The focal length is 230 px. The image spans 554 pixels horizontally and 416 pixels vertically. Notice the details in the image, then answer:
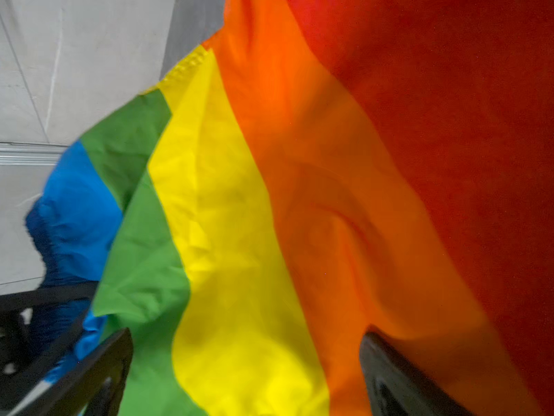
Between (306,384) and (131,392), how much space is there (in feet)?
0.332

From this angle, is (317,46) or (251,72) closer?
(317,46)

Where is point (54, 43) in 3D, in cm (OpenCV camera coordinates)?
(-36.4, -25.3, 33.7)

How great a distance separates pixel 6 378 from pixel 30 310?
3.7 centimetres

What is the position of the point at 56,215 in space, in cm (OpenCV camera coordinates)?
(-16.0, 0.5, 15.0)

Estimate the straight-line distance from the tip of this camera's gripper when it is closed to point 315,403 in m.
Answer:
0.049

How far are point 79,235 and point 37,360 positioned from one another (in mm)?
74

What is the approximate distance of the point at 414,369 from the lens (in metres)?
0.078

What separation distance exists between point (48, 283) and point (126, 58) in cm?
41.7

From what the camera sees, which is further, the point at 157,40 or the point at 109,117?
the point at 157,40

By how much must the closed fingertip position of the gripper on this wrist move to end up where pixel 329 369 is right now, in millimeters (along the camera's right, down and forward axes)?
(36, 18, 15)

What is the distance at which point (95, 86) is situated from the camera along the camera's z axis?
42.7 cm

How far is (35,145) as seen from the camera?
1.646ft

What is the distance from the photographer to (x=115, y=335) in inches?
3.04

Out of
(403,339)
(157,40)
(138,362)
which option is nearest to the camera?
(403,339)

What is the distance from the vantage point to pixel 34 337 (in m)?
0.135

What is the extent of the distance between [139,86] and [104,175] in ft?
1.403

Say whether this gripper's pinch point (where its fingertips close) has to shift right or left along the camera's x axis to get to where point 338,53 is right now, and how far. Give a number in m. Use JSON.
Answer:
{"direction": "right", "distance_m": 0.039}

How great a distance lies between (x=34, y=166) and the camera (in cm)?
50.9

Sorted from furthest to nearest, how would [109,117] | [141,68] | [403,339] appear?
[141,68] → [109,117] → [403,339]

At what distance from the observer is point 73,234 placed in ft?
0.491

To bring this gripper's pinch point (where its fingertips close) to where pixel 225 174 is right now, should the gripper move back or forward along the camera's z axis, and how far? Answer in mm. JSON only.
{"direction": "forward", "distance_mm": 40}

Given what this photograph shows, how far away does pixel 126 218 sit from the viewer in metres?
0.137

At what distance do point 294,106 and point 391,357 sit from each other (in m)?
0.106

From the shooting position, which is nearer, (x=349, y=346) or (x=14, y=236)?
(x=349, y=346)

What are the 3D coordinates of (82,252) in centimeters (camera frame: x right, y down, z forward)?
(-13.9, 3.0, 14.9)

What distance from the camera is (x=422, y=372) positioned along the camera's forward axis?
7.9 centimetres
